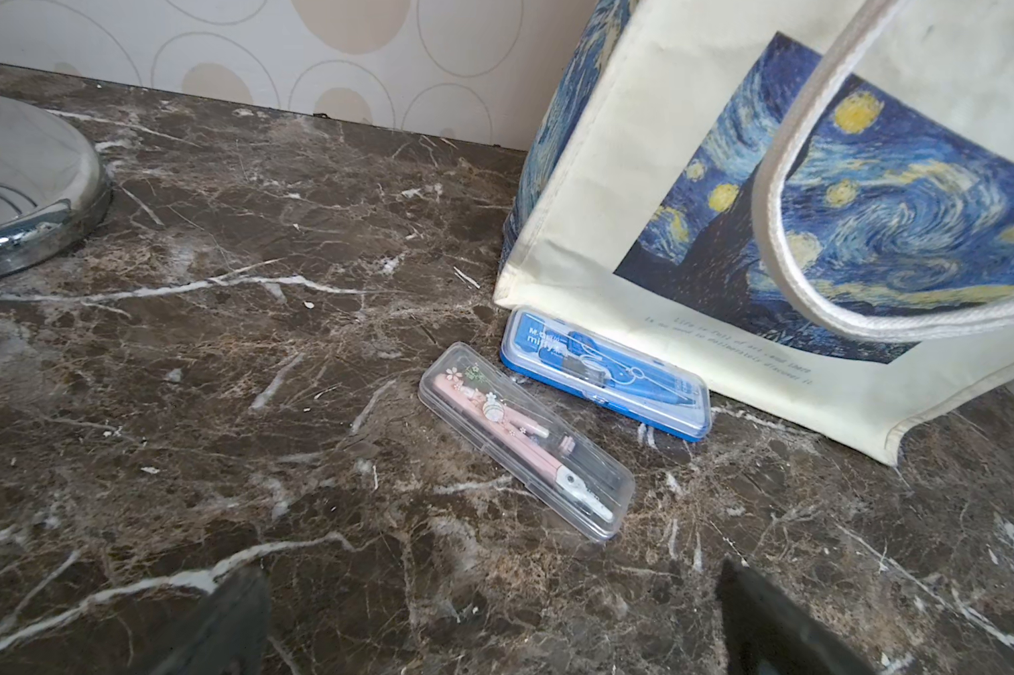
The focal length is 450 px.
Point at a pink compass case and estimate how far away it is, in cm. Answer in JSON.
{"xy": [525, 441], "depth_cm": 26.2}
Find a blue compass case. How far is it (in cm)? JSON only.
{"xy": [606, 382], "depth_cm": 31.3}
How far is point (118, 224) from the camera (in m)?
0.286
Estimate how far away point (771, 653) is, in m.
0.078
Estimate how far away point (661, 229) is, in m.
0.274
